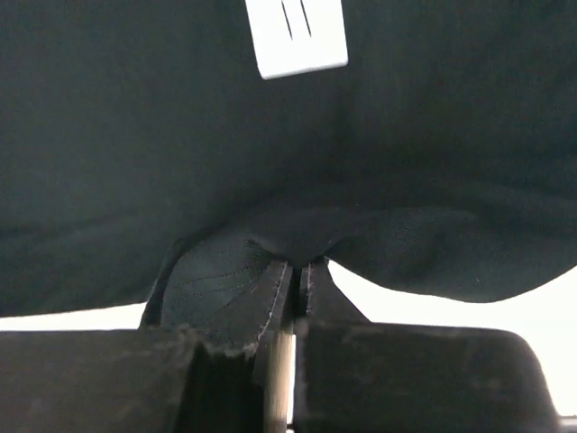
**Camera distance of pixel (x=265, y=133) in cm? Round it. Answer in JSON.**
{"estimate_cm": 23}

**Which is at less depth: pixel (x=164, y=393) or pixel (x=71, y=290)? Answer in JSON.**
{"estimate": "pixel (x=164, y=393)"}

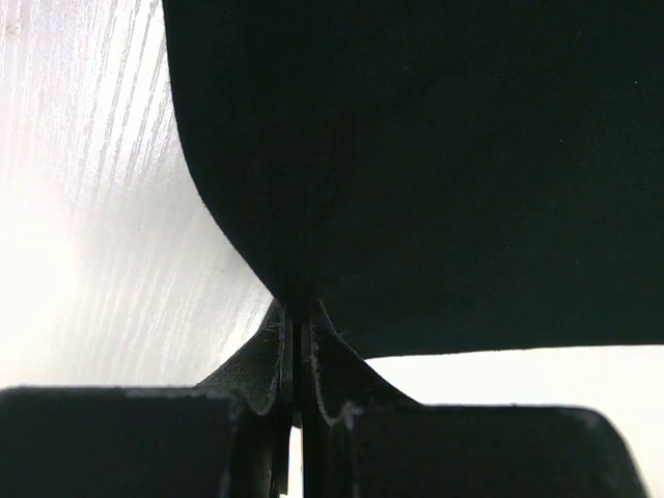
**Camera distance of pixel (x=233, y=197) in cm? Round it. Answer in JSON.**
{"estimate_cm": 15}

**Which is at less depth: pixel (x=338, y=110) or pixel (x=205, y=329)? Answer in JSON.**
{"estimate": "pixel (x=338, y=110)"}

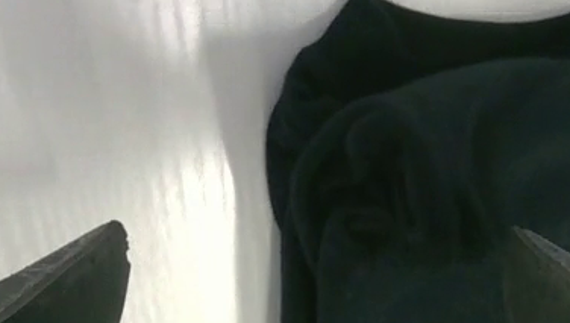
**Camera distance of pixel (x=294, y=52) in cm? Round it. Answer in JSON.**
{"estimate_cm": 18}

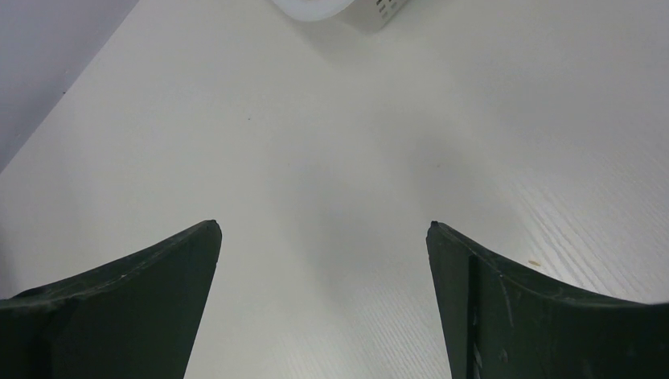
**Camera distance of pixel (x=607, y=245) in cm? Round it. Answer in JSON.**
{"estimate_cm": 23}

